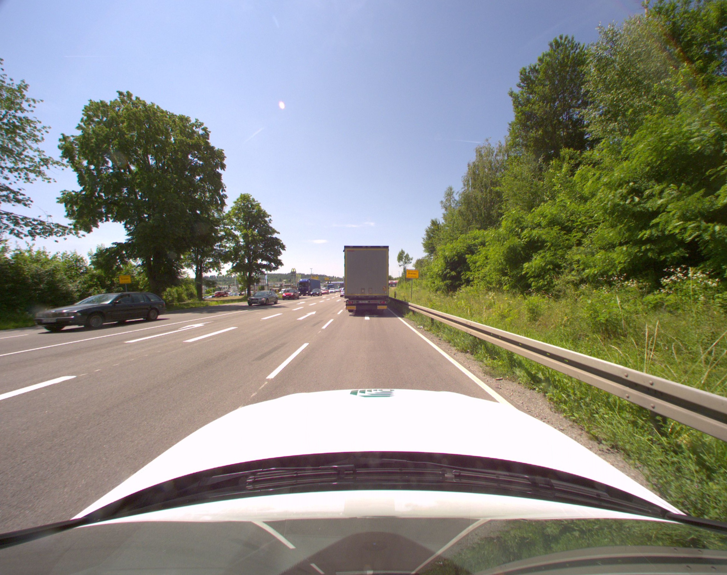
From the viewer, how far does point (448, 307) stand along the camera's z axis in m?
15.9

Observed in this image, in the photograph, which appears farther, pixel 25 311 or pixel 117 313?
pixel 25 311

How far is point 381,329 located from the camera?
34.1ft

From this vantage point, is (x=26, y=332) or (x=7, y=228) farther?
(x=7, y=228)

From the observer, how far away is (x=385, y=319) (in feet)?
45.9

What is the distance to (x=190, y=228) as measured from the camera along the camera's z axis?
84.8 ft

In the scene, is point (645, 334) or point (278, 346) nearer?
point (645, 334)

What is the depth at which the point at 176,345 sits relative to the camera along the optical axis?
25.0 ft

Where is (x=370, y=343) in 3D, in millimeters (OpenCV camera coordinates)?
(43, 1572, 7550)

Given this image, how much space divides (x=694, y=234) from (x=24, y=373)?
42.8 feet

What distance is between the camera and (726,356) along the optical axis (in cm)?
417

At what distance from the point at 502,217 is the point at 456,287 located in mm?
8663

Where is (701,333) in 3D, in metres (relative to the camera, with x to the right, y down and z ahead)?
(5.37, 0.76, 4.39)

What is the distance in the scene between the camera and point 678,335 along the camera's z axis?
16.9 ft

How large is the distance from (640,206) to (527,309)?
372cm

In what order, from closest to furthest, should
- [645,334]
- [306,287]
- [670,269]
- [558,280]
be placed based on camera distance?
1. [645,334]
2. [670,269]
3. [558,280]
4. [306,287]

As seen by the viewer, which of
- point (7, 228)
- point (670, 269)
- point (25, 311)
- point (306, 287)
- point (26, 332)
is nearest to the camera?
point (670, 269)

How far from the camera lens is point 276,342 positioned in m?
7.92

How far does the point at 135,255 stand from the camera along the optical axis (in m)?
21.0

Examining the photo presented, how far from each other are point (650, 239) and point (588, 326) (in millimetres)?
3466

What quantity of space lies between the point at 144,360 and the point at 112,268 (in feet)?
73.8

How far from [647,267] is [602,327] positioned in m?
2.95

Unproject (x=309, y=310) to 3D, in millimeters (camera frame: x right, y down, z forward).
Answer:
(-4295, 1757, 19681)
